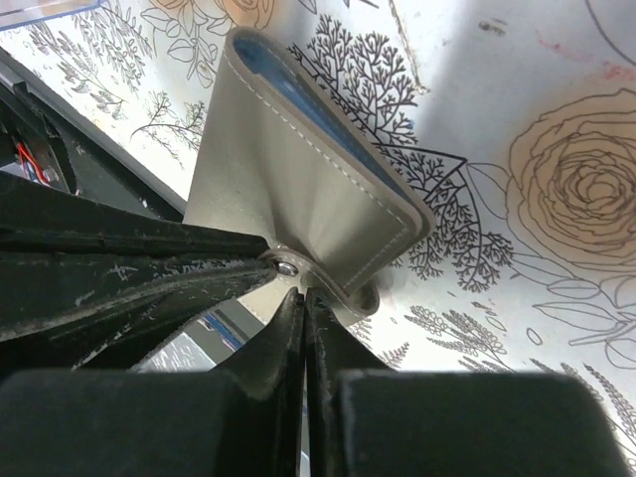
What depth would a depth sensor at the camera report for the spot at pixel (290, 118)?
(A) 10.8 cm (B) 7.5 cm (C) 3.6 cm (D) 5.2 cm
(A)
What depth does the camera see the spot at pixel (414, 89) at?
(A) 20.1 cm (B) 10.2 cm
(B)
What depth would a depth sensor at the camera report for the spot at pixel (452, 165)?
(A) 10.6 cm (B) 50.9 cm (C) 17.9 cm (D) 30.2 cm
(A)
The spot at pixel (363, 166) closer than 22 cm to the lens?
(A) Yes (B) No
(A)
How far off is the spot at pixel (623, 125) from the spot at pixel (364, 81)?
(A) 5.8 cm (B) 2.7 cm (C) 12.1 cm
(A)
Distance of the spot at pixel (325, 324) from the lens?
(A) 15.5 cm (B) 10.6 cm (C) 22.7 cm
(B)
How far from the camera would you say the spot at pixel (364, 81) is?
(A) 5.5 cm (B) 11.1 cm
(B)
Can you tell how far the spot at pixel (623, 125) is from the camera?
(A) 3.7 cm (B) 0.9 cm (C) 1.8 cm (D) 7.8 cm
(D)
